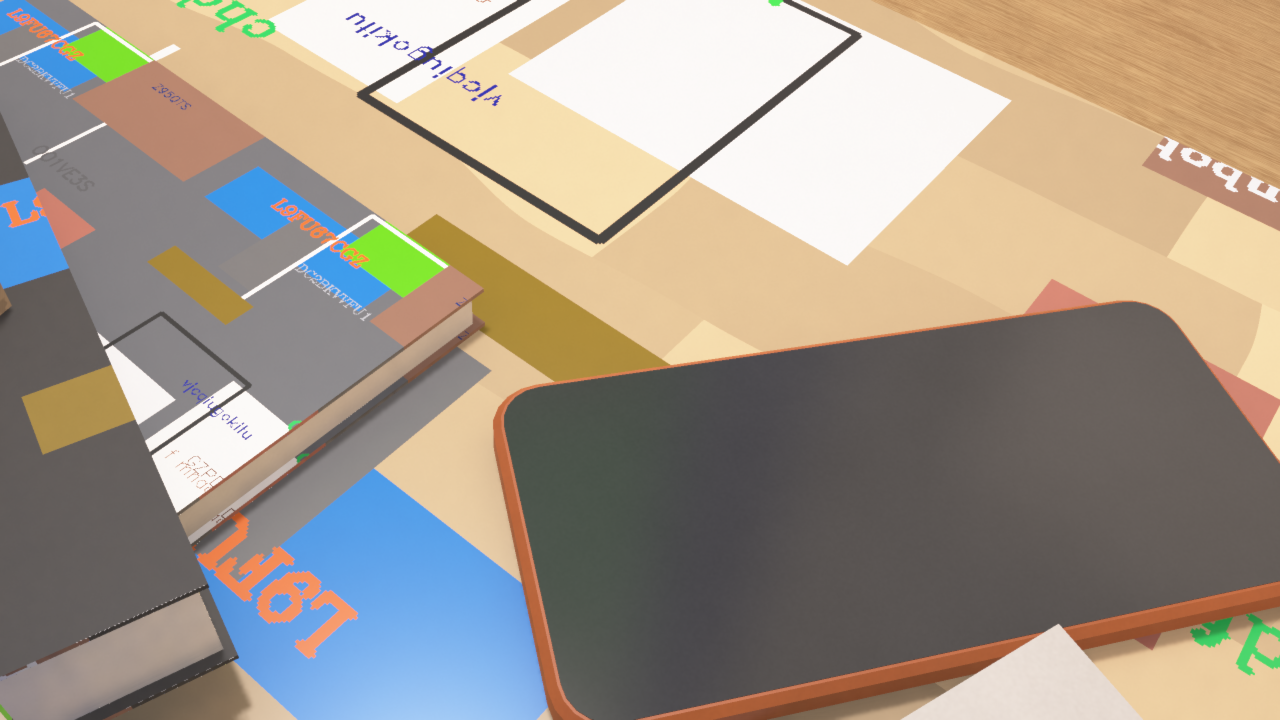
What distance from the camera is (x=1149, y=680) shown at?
0.193 meters

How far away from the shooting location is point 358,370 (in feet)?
0.686

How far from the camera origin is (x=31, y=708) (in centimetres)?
15.5

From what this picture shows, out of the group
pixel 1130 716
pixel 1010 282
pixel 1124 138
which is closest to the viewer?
pixel 1130 716

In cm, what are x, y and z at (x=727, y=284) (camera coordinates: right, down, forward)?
(1.9, -1.7, 24.7)

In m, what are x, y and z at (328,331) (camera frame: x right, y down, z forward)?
(-0.059, -0.005, 0.215)

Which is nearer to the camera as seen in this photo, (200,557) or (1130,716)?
(1130,716)

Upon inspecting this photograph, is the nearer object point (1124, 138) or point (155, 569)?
point (155, 569)

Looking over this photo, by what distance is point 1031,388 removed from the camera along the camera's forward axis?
22.3 cm

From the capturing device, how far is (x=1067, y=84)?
4.586 feet

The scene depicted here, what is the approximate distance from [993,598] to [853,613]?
25 millimetres

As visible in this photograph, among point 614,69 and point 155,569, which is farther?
point 614,69

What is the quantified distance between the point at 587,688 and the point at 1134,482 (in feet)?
0.360

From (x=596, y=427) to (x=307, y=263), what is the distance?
0.226ft

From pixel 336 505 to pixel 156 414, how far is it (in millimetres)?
35

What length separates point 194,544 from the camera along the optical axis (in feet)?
0.640

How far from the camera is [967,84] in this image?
30.4cm

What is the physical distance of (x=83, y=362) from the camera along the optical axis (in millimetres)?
177

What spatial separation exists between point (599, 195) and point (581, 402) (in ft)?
0.226

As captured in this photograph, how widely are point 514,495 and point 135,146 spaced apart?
4.78 inches

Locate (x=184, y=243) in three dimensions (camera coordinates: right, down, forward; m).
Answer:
(-0.092, -0.023, 0.227)

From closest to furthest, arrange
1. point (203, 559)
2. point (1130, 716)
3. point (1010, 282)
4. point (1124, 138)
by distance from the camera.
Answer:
1. point (1130, 716)
2. point (203, 559)
3. point (1010, 282)
4. point (1124, 138)

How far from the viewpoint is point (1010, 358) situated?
228 mm
